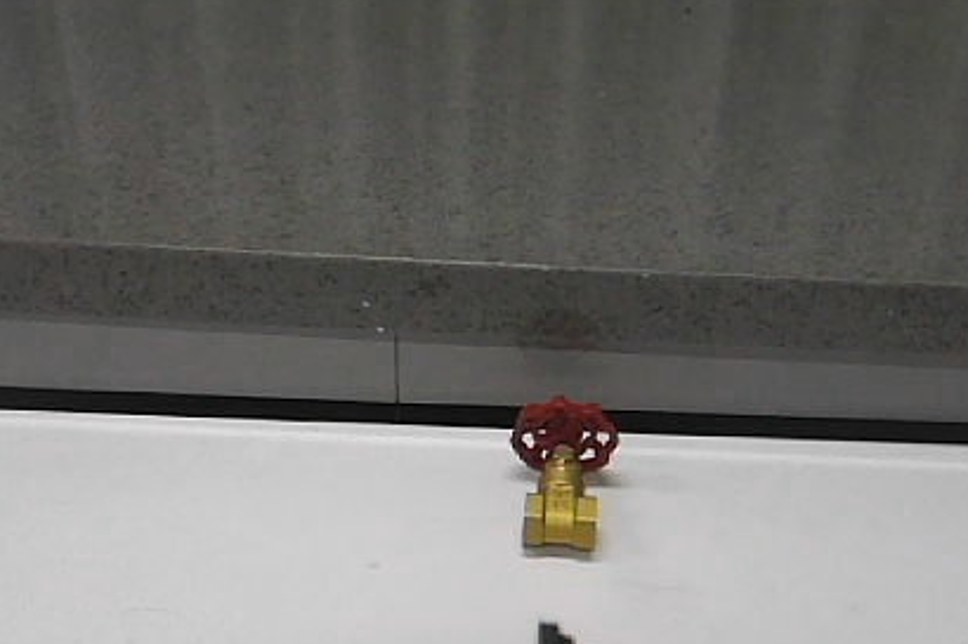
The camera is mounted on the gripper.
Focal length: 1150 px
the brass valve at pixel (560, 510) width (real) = 0.03 meters
